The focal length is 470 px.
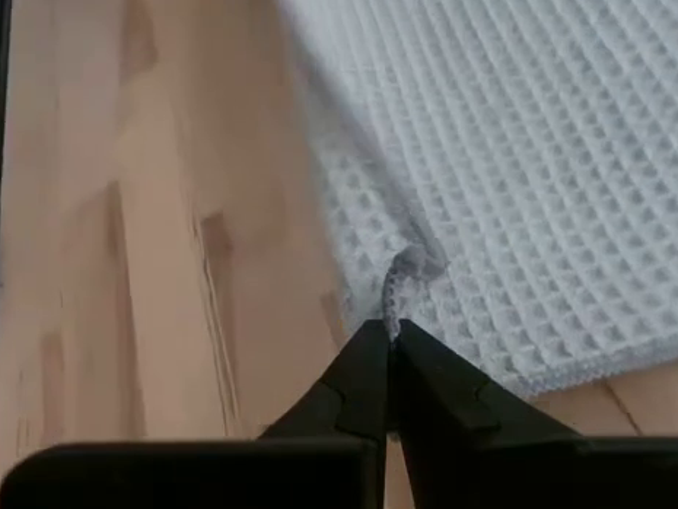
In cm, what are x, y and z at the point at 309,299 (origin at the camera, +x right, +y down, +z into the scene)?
(-1.1, 1.8, 18.5)

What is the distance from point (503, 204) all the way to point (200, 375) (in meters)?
0.135

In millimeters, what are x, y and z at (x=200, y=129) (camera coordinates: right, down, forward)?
(-71, -65, 247)

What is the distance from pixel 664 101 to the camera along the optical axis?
0.154m

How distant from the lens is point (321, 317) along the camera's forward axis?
0.180 metres

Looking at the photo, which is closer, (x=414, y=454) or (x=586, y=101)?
(x=414, y=454)

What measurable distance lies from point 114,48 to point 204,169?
14.9 cm

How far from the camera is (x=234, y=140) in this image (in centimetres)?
23.3

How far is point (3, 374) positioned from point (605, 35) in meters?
0.313

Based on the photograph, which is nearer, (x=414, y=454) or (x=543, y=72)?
(x=414, y=454)

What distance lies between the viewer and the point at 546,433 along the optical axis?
0.057 m

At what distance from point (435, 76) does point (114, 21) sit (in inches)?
9.96

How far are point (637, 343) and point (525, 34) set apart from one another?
4.85 inches

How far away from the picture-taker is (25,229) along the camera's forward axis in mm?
282

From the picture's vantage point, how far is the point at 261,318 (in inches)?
7.54

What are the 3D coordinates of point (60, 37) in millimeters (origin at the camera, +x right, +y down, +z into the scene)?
(-207, -162, 356)

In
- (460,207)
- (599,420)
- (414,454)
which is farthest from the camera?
(460,207)

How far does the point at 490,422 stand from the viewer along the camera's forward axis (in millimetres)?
60

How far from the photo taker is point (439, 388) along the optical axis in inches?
2.78

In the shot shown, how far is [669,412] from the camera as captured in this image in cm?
13.0

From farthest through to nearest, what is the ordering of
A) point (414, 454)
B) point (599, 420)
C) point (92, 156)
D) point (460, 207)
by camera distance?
1. point (92, 156)
2. point (460, 207)
3. point (599, 420)
4. point (414, 454)

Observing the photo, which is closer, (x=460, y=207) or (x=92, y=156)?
(x=460, y=207)

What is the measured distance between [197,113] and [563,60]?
0.580 ft
